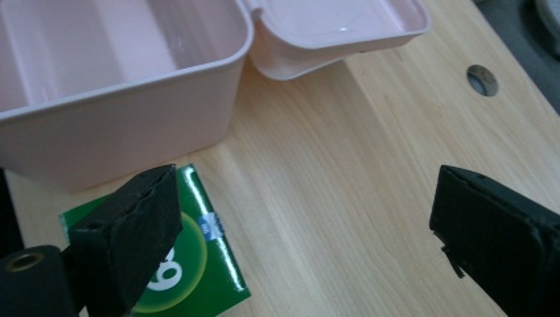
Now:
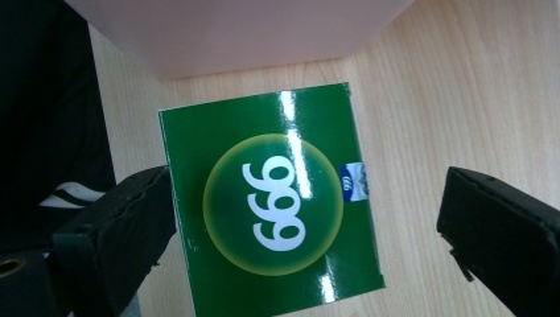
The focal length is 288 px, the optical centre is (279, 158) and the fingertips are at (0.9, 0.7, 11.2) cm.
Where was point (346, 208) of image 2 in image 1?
[208, 245]
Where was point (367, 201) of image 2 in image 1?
[224, 237]
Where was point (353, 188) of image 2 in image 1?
[210, 230]
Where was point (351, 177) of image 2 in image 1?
[208, 223]
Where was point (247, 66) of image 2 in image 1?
[141, 166]
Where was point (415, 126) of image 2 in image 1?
[283, 178]
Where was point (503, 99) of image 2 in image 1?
[341, 144]
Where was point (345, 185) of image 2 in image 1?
[204, 230]
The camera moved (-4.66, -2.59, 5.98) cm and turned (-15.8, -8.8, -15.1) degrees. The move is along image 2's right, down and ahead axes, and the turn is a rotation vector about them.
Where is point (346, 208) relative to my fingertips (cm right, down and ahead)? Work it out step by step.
Same point in image 1: (208, 245)
Lens distortion: small
With the camera's turn undone = (208, 245) rotated by (15.8, 8.8, 15.1) degrees = (246, 148)
Shift in x = 246 - 346 = -100 px
Pixels from centre = 246 - 279 = -33 px
Depth = (focal length * move right - pixels from centre * move ahead) / shift = (288 * (-4.66) - (-33) * 5.98) / (-100) = (-1342.08 - (-197.34)) / (-100) = -1144.74 / (-100) = 11.4 cm
Right of the camera = (x - centre x) * depth / focal length = (346 - 279) * 11.4 / 288 = 2.7 cm
Down from the camera = (y - centre y) * depth / focal length = (208 - 158) * 11.4 / 288 = 2.0 cm
From the fingertips = (right, down, depth) - fingertips = (2.7, 2.0, 11.4) - (0.9, 0.7, 11.2) = (1.8, 1.3, 0.2) cm
Between the fingers? maybe
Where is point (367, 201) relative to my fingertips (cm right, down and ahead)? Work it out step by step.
Same point in image 1: (224, 237)
Lens distortion: small
With the camera's turn undone = (224, 237) rotated by (15.8, 8.8, 15.1) degrees = (262, 145)
Shift in x = 262 - 367 = -105 px
Pixels from centre = 262 - 279 = -17 px
Depth = (focal length * move right - pixels from centre * move ahead) / shift = (288 * (-4.66) - (-17) * 5.98) / (-105) = (-1342.08 - (-101.66)) / (-105) = -1240.42 / (-105) = 11.8 cm
Right of the camera = (x - centre x) * depth / focal length = (367 - 279) * 11.8 / 288 = 3.6 cm
Down from the camera = (y - centre y) * depth / focal length = (201 - 158) * 11.8 / 288 = 1.8 cm
From the fingertips = (right, down, depth) - fingertips = (3.6, 1.8, 11.8) - (0.9, 0.7, 11.2) = (2.7, 1.1, 0.6) cm
Between the fingers? maybe
